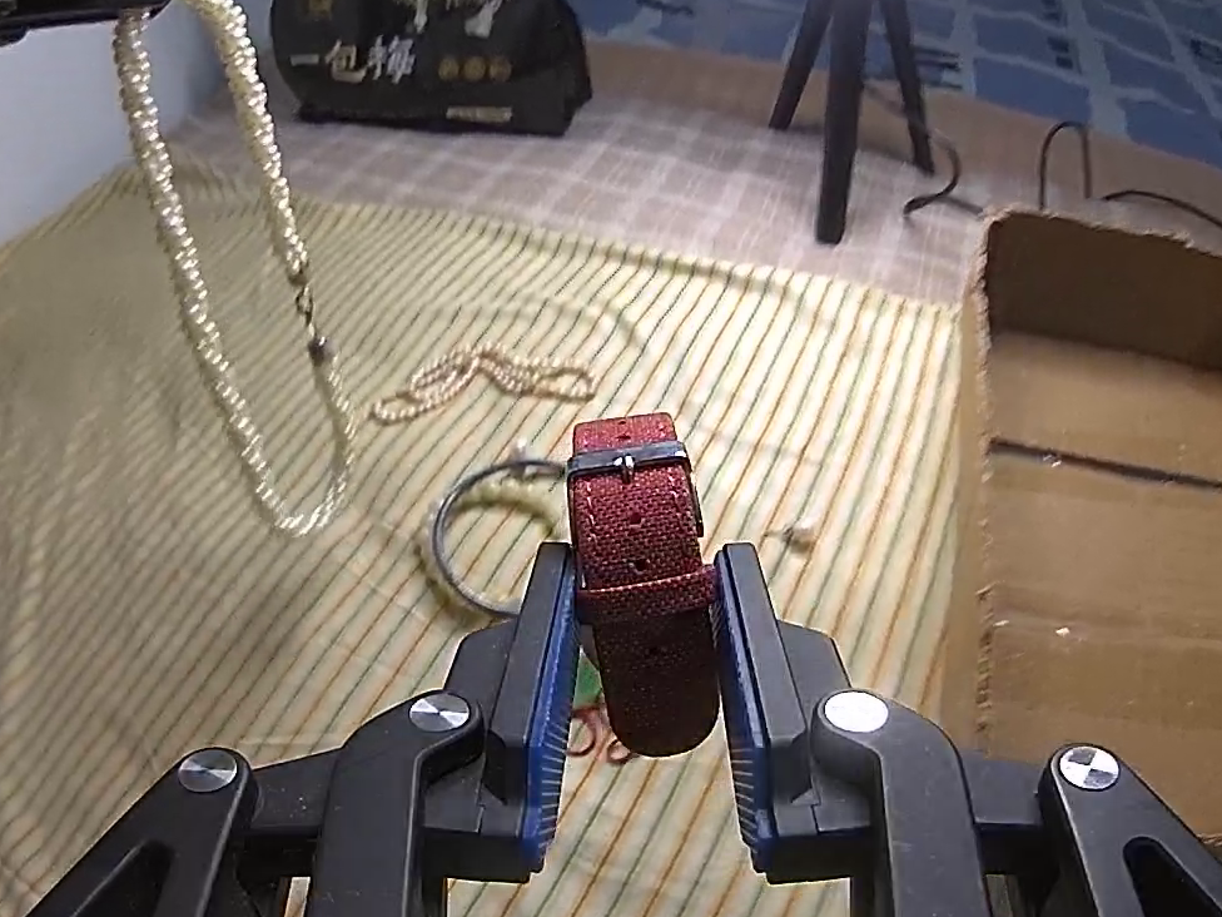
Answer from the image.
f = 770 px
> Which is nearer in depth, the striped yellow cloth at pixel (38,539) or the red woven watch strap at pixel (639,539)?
The red woven watch strap.
